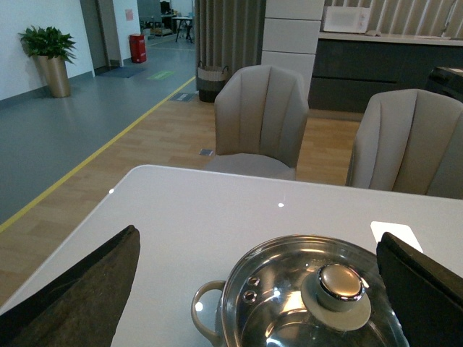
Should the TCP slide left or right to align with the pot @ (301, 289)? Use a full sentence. From the hand's current position, the pot @ (301, 289) is to the right.
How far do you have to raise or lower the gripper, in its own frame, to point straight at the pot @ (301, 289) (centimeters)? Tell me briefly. Move the gripper 18.7 cm down.
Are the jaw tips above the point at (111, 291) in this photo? Yes.
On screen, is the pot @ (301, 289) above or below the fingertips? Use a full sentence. The pot @ (301, 289) appears below the fingertips in the photo.
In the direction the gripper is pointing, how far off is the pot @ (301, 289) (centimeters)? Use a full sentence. In the gripper's forward direction, the gap from the tips to the pot @ (301, 289) measures 12.9 cm.
